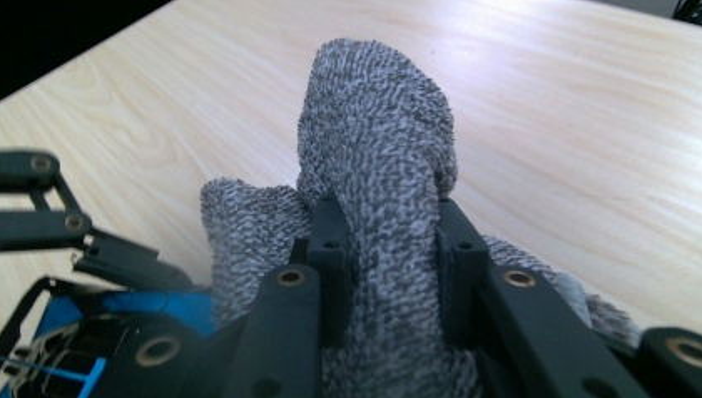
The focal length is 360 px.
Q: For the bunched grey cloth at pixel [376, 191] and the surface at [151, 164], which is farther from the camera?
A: the surface at [151, 164]
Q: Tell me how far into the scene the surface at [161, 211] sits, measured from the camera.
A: around 262 mm
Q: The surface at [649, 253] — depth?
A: around 194 mm
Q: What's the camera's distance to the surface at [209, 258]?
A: around 234 mm
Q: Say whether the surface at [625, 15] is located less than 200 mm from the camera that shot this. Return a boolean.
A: false
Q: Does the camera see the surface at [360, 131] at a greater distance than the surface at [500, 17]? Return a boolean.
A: false
